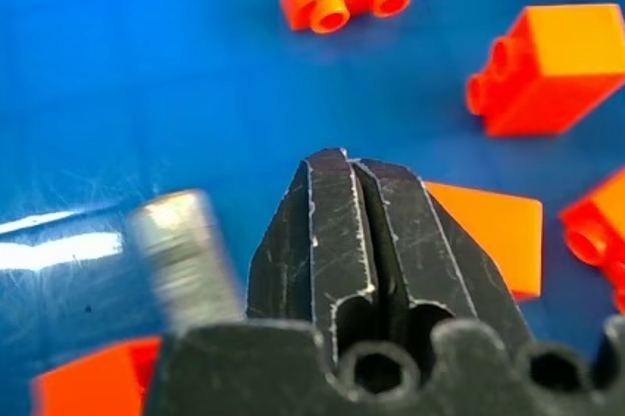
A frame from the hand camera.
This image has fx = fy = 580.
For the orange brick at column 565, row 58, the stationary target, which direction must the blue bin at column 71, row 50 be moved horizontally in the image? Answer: Right.
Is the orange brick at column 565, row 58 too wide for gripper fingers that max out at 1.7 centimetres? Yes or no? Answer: Yes.
